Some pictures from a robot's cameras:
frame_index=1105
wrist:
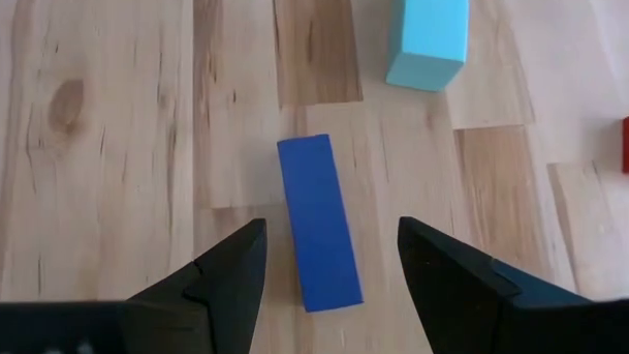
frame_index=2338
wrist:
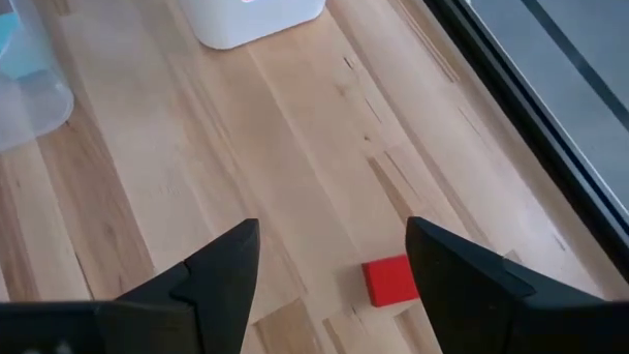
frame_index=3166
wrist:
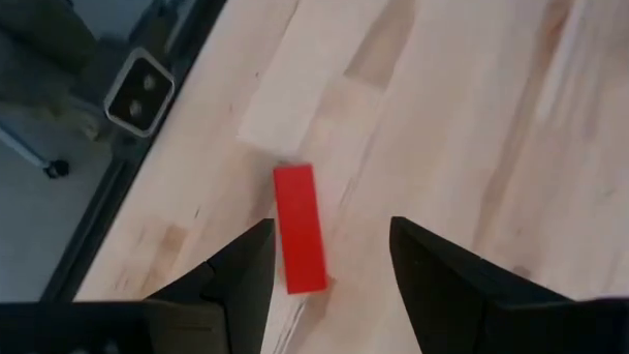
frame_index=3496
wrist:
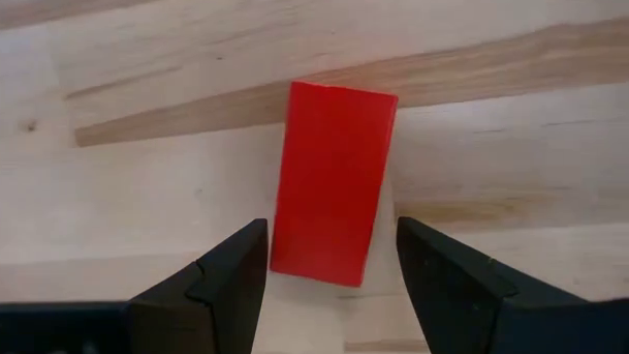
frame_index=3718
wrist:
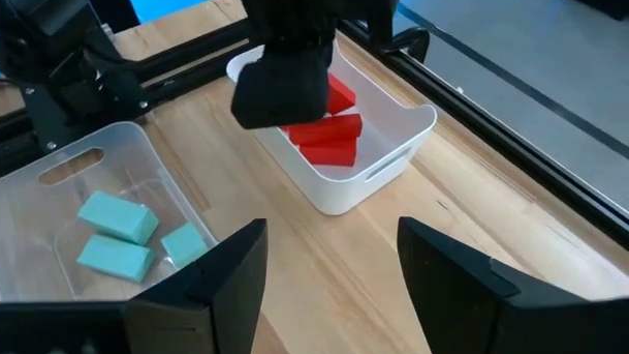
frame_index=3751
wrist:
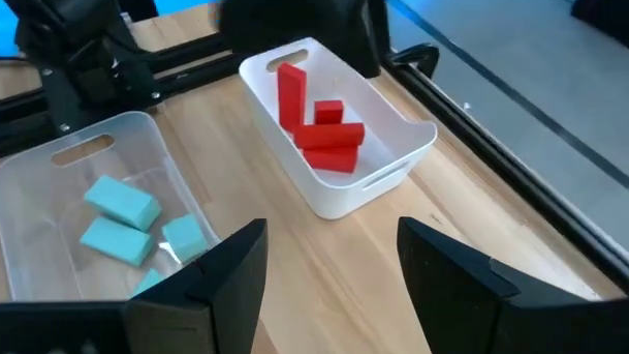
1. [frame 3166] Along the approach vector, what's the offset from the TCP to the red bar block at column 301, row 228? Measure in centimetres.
8.4
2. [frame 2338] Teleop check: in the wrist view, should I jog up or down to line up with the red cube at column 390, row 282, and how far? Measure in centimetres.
down: 9.8
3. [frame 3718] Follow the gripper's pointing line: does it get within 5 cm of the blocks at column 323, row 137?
Yes.
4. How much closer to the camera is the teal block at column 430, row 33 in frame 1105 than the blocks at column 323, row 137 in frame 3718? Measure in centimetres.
20.8
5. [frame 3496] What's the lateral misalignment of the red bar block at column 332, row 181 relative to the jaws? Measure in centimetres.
left: 0.2
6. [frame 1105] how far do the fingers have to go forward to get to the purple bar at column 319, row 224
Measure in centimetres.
3.4
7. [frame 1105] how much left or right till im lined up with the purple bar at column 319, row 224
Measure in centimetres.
left: 0.4
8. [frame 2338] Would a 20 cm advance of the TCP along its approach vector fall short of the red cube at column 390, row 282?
No.
